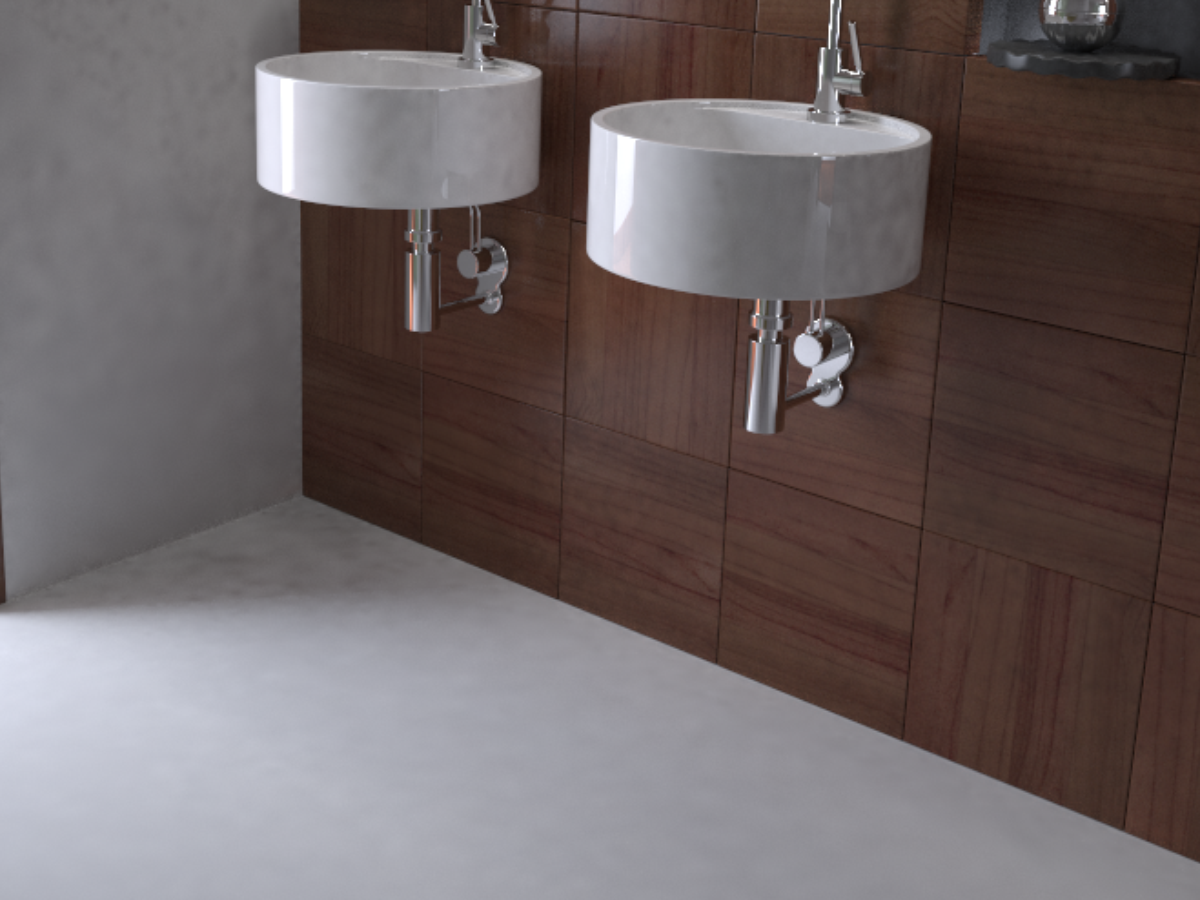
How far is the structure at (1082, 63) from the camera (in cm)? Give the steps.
Edges: (985, 53), (1179, 67)
True span ≈ 23.1 cm
Span in pixels = √((1179 - 985)² + (67 - 53)²) = 195 px
Focal length ≈ 1610 px
Distance = focal length × true span / span in pixels = 1610 × 23.1 / 195 = 190.7 cm
